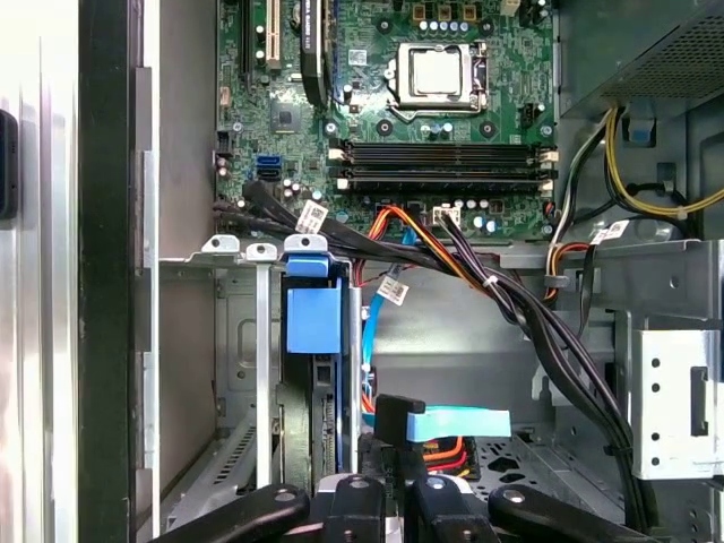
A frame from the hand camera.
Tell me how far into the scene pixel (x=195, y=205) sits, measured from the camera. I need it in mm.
approximately 266 millimetres

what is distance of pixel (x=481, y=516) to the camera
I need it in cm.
approximately 9.4 centimetres

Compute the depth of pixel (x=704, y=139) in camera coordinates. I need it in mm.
approximately 325 millimetres

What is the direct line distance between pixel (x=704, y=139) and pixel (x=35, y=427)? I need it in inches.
approximately 21.3 inches

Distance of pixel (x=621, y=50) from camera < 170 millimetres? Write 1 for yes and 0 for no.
0

